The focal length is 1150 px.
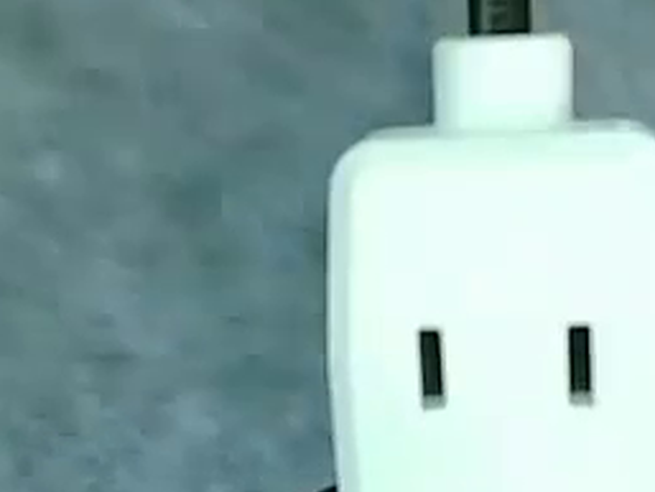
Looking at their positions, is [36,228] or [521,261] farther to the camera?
[36,228]

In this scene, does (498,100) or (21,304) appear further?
(21,304)

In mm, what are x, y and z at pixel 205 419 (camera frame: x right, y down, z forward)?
(-14, 20, 135)

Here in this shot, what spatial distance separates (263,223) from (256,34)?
2.0 centimetres

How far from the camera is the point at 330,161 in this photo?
124mm

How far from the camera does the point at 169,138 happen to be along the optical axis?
0.415ft

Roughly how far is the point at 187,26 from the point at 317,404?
0.04 metres

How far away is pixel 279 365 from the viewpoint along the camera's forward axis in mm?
132

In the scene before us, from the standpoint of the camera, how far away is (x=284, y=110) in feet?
0.41

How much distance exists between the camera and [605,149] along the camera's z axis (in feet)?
0.33

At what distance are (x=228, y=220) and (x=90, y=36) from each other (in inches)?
0.90

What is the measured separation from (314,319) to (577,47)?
1.61 inches

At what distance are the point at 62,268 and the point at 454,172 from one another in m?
0.05

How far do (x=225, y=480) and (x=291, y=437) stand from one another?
0.033 feet

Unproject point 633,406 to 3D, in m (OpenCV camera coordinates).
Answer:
(0.027, 0.014, 0.099)

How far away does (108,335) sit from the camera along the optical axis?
13.4 centimetres

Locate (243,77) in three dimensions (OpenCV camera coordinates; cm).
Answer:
(-0.8, -1.7, 12.3)

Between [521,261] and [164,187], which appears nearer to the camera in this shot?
[521,261]

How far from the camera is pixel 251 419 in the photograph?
13.4cm

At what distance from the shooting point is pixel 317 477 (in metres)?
0.14

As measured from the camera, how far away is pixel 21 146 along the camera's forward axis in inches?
5.10
